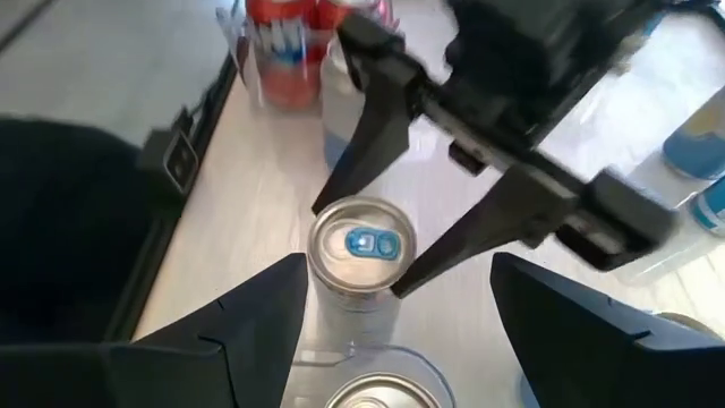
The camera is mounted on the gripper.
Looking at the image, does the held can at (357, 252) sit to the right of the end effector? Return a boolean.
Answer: False
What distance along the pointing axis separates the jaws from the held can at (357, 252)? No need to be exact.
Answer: About 5 centimeters.
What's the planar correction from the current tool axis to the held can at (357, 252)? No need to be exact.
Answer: Left 2 centimeters, down 2 centimeters.
